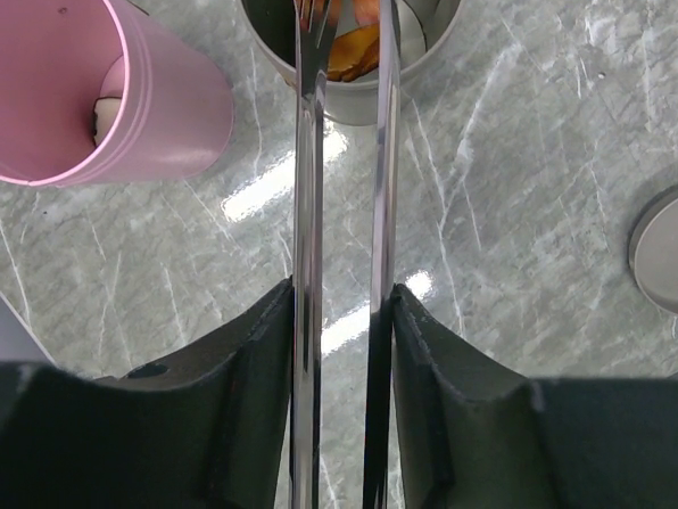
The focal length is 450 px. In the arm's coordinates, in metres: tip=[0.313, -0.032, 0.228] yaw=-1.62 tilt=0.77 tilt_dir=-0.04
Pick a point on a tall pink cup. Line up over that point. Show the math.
Tall pink cup: at (76, 44)
Going straight down, the gripper lands at: (359, 231)
Offset right in the image ≈ -0.184 m
Offset up in the image ≈ 0.125 m
Image right, in the arm's axes = (cos(yaw), sin(yaw)) = (cos(-1.62), sin(-1.62)) = (-0.049, -0.999)
Image up, in the arm's axes = (-sin(yaw), cos(yaw)) = (0.999, -0.049)
Move = offset right × image right + offset up × image up = -0.184 × (-0.049, -0.999) + 0.125 × (0.999, -0.049) = (0.134, 0.178) m
Target = tip + move = (0.313, -0.032) + (0.134, 0.178) = (0.447, 0.146) m
Length of the move = √(0.134² + 0.178²) = 0.223 m
Lined up before moving (within 0.02 m)? 0.223 ≥ 0.02, so no
